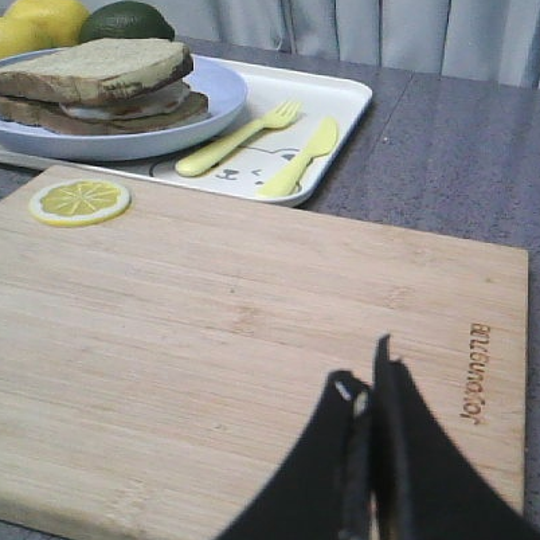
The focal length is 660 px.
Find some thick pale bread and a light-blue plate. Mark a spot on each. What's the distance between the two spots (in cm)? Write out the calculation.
Thick pale bread: pixel (106, 70), depth ~ 47.7 cm
Light-blue plate: pixel (210, 78), depth ~ 62.3 cm
Gap across the image ~ 5.1 cm
Depth gap = 62.3 - 47.7 = 14.6 cm
Total distance = sqrt(gap across the image**2 + depth gap**2) = sqrt(5.1**2 + 14.6**2) = 15.5 cm
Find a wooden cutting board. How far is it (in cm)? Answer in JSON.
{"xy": [133, 366], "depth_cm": 30.6}
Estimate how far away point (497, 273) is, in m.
0.389
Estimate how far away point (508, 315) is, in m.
0.356
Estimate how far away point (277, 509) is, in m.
0.073
